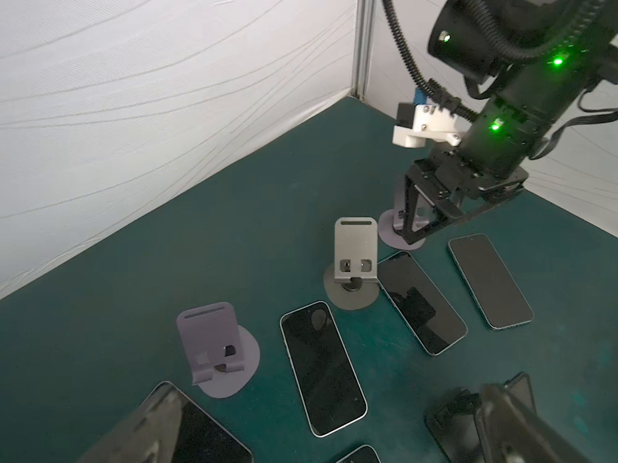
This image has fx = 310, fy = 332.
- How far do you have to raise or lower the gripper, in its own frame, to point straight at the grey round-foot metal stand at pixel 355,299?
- 204 mm down
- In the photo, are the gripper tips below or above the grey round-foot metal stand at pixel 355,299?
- below
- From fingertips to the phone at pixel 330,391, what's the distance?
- roughly 318 mm
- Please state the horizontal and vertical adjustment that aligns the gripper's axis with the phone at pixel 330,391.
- 1 mm right / 252 mm down
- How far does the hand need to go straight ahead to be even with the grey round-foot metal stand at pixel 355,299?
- roughly 302 mm
